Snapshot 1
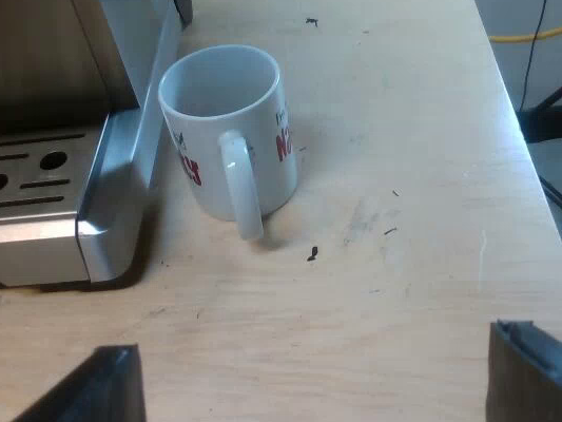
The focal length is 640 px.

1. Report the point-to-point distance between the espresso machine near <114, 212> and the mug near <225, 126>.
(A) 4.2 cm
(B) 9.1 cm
B
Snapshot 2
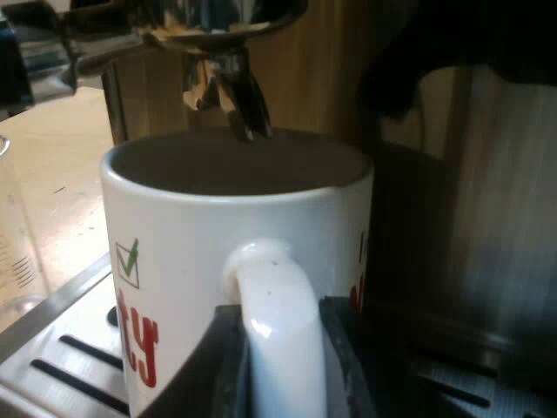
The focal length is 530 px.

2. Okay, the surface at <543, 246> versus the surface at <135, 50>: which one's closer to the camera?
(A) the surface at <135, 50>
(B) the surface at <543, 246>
A
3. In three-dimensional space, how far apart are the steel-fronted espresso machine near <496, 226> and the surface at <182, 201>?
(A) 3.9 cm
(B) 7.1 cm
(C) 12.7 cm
C
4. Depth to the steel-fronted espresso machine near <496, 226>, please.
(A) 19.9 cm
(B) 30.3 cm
A
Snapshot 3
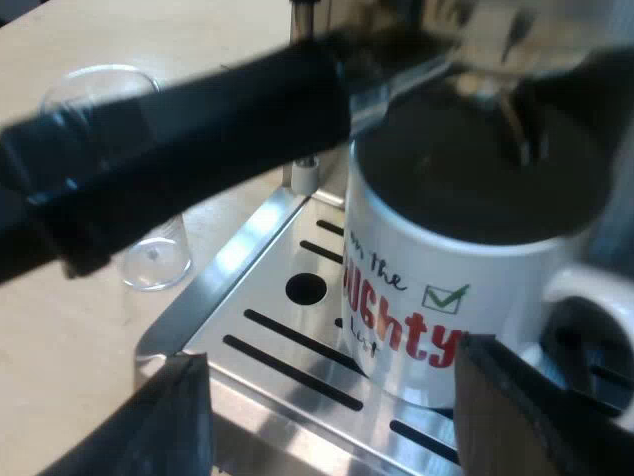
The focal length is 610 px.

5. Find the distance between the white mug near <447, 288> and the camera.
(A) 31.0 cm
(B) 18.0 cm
B
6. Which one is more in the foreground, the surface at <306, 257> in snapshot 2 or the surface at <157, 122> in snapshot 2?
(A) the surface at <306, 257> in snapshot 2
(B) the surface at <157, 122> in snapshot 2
A
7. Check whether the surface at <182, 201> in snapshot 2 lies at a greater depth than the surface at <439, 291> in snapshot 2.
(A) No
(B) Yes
A
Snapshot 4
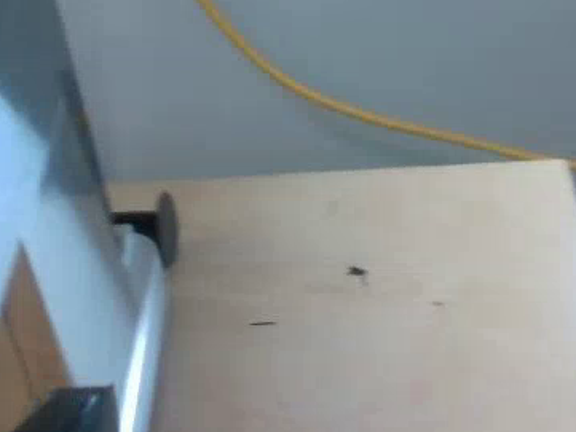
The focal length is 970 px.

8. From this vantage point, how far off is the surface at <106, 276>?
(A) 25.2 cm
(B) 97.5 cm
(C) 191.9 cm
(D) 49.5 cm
D
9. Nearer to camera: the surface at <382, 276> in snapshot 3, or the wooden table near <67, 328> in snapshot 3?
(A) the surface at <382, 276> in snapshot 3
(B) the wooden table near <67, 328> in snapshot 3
A
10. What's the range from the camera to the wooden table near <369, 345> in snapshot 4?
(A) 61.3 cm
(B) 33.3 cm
A
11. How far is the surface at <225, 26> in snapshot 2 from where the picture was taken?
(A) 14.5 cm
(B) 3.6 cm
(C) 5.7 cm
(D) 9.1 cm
A
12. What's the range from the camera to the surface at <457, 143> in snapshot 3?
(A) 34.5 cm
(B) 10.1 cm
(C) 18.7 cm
C
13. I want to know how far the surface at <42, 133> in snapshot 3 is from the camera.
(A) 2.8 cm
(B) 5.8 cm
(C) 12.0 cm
C
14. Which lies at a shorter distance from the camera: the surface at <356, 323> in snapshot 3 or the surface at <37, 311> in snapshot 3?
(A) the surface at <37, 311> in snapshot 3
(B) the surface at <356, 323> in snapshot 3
B
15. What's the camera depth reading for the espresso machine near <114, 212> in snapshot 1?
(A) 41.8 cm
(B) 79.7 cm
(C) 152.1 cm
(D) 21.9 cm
A
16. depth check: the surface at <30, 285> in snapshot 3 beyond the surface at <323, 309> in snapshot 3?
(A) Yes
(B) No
A
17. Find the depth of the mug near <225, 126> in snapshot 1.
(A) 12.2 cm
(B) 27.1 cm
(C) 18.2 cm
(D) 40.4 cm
D
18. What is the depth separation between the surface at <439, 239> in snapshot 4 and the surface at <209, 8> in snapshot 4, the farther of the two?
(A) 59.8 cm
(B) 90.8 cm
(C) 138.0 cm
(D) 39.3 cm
D
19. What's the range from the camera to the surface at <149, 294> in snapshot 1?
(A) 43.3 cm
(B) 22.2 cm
A
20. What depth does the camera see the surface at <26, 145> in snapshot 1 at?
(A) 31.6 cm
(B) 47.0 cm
B
